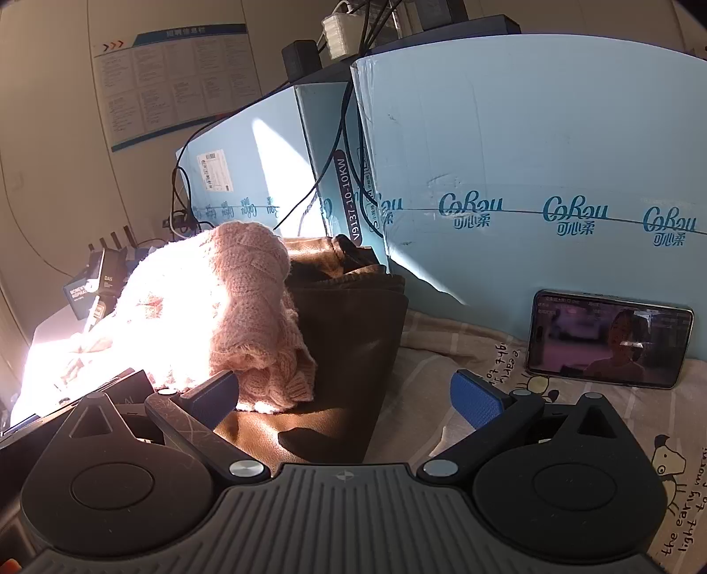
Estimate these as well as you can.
nearer of the brown garment @ 349,353 and the sweater @ 248,305 ... The sweater.
nearer of the point at 65,241 and the point at 63,331 ... The point at 63,331.
nearer of the point at 497,344 and the phone @ 608,338 ... The phone @ 608,338.
nearer of the point at 100,221 and the point at 355,266 ... The point at 355,266.
nearer of the point at 256,283 and the point at 119,79 ... The point at 256,283.
